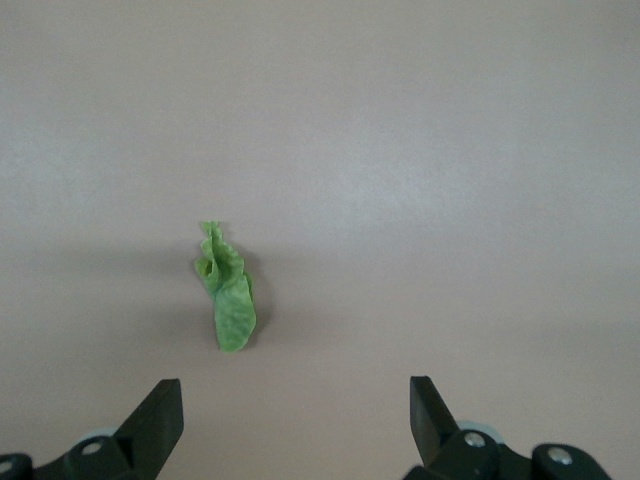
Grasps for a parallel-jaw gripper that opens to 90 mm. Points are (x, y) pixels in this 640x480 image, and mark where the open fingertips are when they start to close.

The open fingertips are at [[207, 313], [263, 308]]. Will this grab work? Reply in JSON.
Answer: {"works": true}

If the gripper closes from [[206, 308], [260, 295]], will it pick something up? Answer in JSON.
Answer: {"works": true}

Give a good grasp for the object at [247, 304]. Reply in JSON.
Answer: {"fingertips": [[205, 300], [263, 295]]}

